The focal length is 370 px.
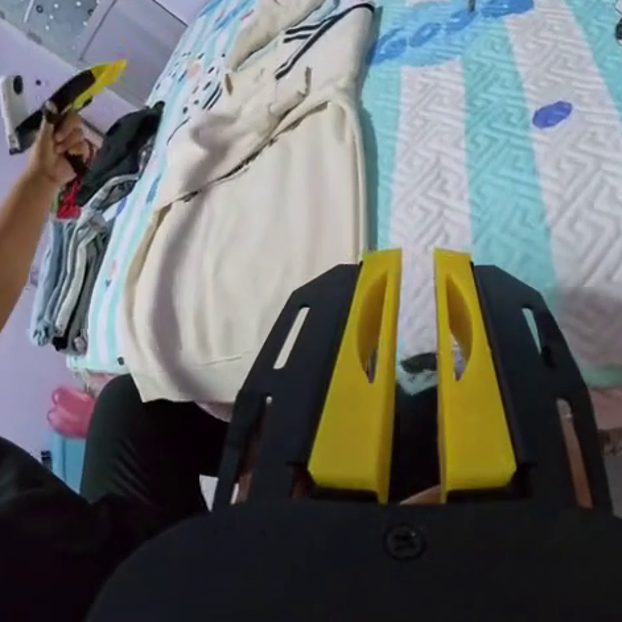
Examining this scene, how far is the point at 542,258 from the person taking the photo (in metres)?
0.22

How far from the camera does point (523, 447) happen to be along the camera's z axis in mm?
60

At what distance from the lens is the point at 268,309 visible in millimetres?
399

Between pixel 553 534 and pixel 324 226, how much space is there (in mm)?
341

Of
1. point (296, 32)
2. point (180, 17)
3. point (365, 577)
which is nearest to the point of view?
point (365, 577)

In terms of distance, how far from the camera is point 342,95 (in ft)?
1.28

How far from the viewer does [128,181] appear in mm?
1002

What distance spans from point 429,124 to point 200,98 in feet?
2.56

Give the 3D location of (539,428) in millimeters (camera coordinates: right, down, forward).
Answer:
(42, 24, 61)

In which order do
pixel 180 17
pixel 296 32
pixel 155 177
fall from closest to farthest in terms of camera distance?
pixel 296 32 < pixel 155 177 < pixel 180 17

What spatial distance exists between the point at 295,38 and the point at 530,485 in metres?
0.72

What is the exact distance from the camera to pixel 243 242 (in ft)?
1.52

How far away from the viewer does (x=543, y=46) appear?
24.6 centimetres

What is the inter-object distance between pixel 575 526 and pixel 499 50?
0.40m

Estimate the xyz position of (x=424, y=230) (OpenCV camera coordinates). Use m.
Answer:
(0.091, -0.065, 0.289)

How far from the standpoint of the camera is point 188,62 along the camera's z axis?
112.3 centimetres

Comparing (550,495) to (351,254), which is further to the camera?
(351,254)

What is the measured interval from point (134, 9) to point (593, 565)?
2.30 m

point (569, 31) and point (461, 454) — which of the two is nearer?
point (461, 454)

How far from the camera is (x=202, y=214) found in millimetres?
593

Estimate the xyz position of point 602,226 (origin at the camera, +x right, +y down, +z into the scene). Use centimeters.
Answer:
(18.7, -5.1, 18.7)

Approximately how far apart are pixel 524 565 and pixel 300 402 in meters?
0.05

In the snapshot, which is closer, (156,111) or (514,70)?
(514,70)
